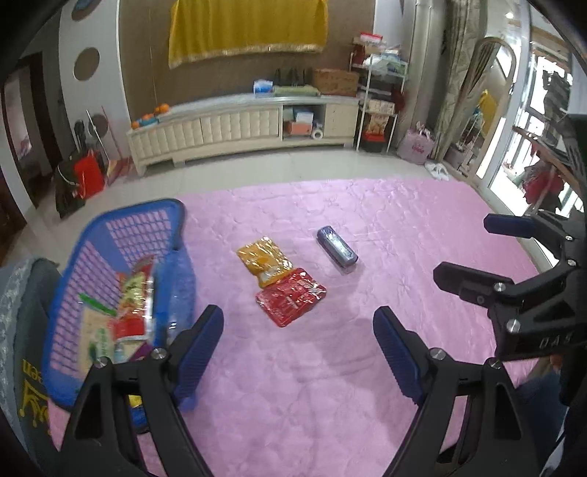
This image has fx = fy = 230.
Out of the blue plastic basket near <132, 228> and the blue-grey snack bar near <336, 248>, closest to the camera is the blue plastic basket.
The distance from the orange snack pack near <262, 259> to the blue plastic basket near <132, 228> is 20.4cm.
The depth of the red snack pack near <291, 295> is 30.0cm.
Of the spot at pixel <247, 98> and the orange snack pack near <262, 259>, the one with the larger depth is the spot at pixel <247, 98>.
